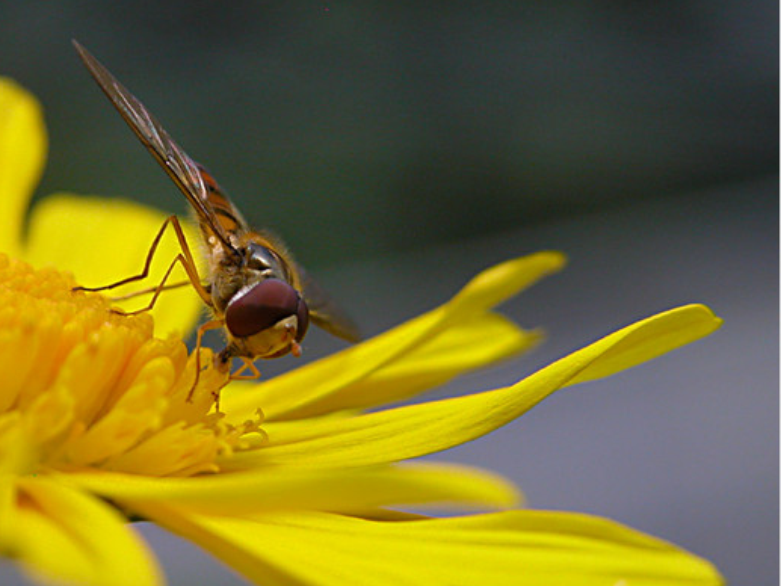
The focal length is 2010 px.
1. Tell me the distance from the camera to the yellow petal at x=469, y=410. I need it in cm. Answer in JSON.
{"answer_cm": 8.8}
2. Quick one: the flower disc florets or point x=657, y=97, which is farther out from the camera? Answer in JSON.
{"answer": "point x=657, y=97"}
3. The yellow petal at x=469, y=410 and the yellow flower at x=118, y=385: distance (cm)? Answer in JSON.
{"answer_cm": 1.6}
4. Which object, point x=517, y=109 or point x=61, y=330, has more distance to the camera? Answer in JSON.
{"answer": "point x=517, y=109"}
